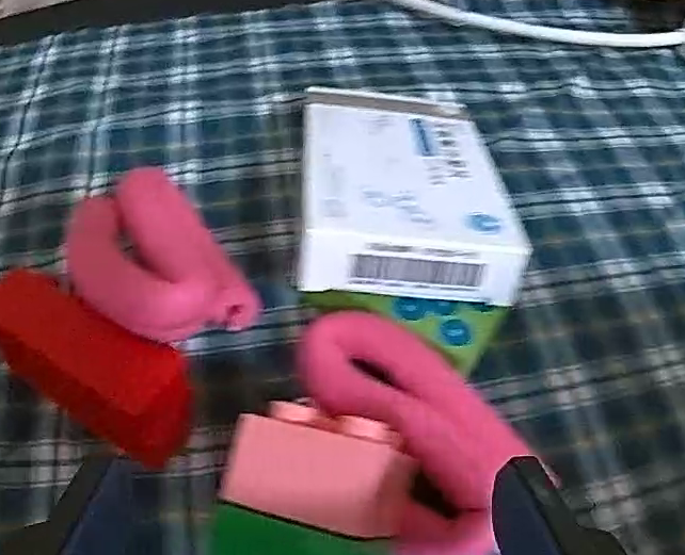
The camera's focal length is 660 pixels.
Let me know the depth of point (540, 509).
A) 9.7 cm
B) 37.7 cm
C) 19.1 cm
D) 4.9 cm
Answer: A
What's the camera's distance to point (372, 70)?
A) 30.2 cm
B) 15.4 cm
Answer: A
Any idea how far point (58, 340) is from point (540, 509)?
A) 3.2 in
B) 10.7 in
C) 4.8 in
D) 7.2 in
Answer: C
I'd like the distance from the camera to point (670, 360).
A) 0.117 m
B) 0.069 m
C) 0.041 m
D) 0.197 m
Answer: D
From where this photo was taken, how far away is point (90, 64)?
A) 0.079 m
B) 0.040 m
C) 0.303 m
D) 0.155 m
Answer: C
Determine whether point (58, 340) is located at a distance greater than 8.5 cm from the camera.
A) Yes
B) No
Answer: A
